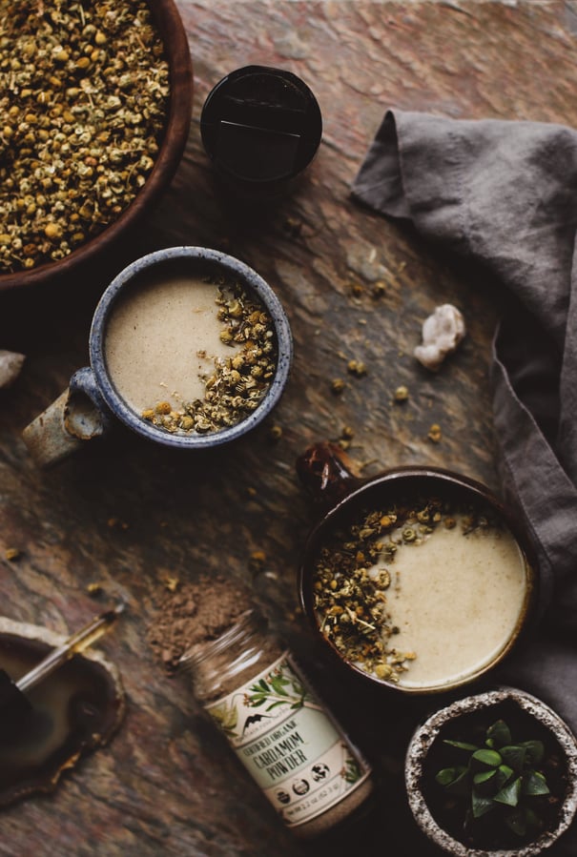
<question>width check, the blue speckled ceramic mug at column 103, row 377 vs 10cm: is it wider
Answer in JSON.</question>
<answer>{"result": false}</answer>
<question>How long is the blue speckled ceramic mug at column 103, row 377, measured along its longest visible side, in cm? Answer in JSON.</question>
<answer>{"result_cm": 11.9}</answer>
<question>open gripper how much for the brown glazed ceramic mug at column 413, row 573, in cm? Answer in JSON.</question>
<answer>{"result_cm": 9.6}</answer>
